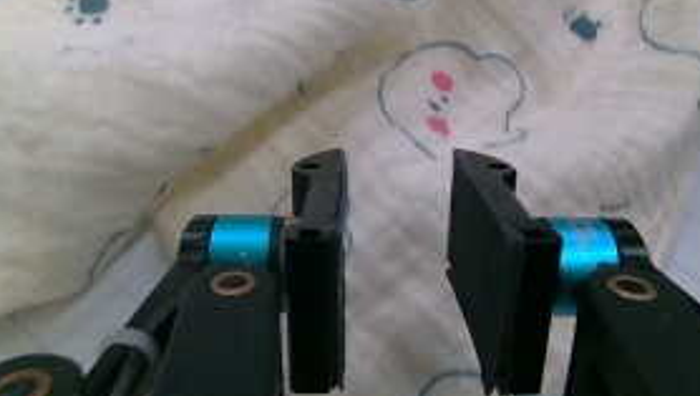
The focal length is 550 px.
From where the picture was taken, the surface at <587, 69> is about 0.187 m away.
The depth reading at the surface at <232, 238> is 0.082 m.
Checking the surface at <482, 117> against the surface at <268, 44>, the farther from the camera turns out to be the surface at <482, 117>.
